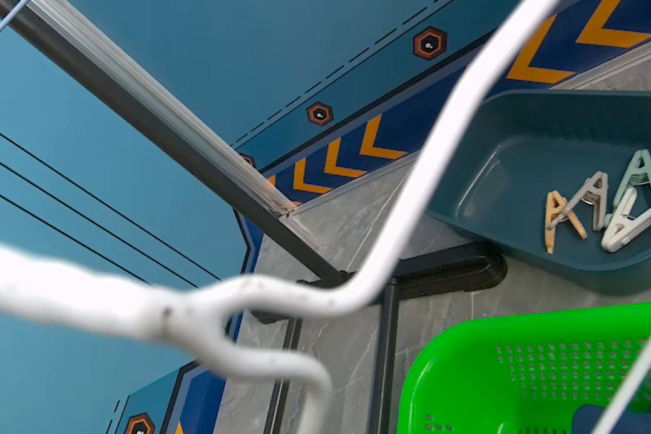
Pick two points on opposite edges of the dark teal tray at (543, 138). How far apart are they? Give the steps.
Real size ≈ 17.2 cm
Opposite edges: (547, 270), (621, 92)
Size in pixels = √((621 − 547)² + (270 − 92)²) = 193 px
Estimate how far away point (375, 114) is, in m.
0.685
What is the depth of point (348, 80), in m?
0.647
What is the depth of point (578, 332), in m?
0.284
